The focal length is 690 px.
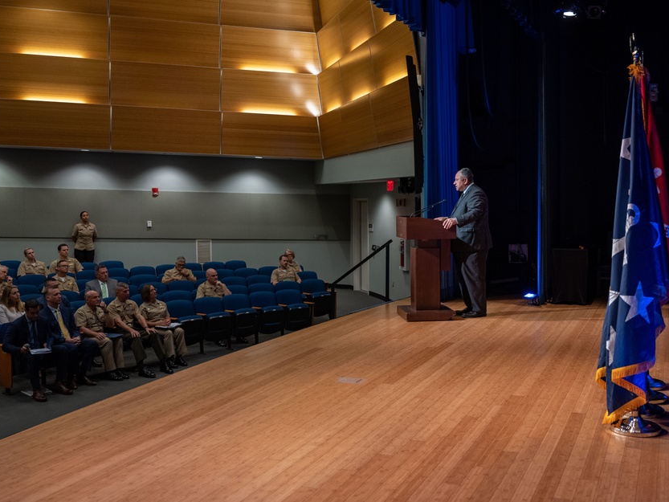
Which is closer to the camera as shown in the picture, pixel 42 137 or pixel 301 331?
pixel 301 331

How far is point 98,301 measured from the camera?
722 cm

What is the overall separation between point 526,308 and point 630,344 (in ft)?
14.8

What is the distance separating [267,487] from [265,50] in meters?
11.3

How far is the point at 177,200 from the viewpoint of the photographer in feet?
45.5

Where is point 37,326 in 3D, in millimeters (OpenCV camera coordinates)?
(-2807, 713, 6581)

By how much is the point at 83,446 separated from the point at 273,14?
36.1ft

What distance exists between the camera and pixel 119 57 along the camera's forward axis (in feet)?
41.5

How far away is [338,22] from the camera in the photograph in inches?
493

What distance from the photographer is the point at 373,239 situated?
13457 millimetres

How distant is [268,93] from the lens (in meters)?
13.4

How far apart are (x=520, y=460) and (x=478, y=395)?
1.21 metres

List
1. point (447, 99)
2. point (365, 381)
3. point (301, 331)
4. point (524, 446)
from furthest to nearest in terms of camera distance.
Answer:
point (447, 99), point (301, 331), point (365, 381), point (524, 446)

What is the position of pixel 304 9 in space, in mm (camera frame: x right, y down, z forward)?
(-575, -4683, 13464)

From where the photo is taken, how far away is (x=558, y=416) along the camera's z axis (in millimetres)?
4294

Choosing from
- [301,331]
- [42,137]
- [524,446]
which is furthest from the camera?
[42,137]

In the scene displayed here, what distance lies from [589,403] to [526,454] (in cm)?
110

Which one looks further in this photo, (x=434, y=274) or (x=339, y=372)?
(x=434, y=274)

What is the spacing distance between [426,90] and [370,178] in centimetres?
309

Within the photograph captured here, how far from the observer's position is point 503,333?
685 cm

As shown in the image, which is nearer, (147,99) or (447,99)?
(447,99)

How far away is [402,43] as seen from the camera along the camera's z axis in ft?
33.6

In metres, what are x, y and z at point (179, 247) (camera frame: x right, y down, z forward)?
(-3.10, -0.06, 13.94)
